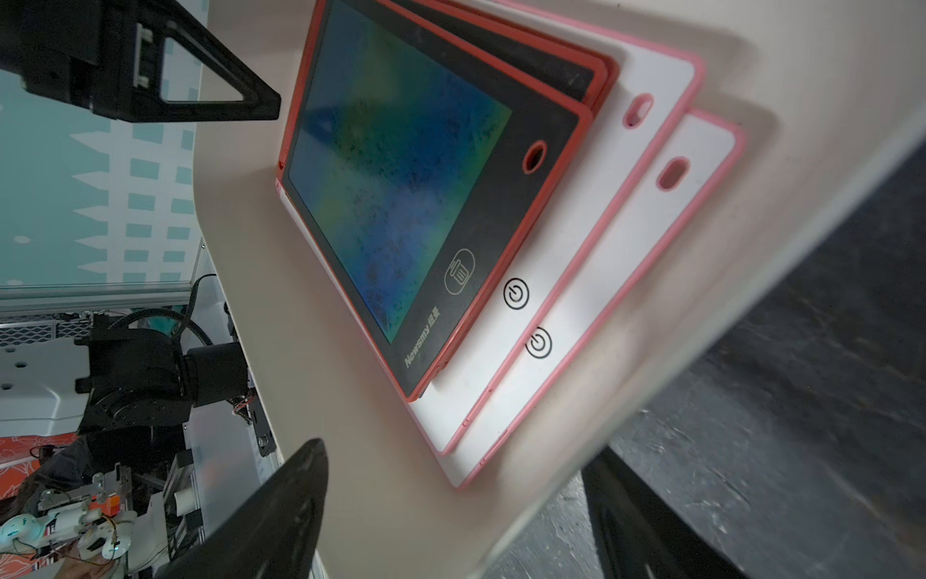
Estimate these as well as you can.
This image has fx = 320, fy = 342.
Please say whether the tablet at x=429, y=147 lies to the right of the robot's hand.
no
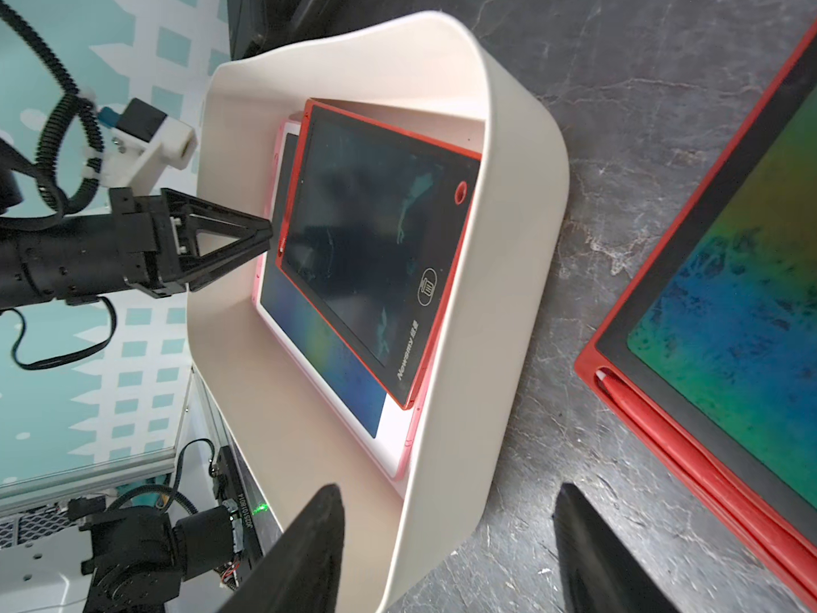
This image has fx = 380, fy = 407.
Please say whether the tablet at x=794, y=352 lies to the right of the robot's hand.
yes
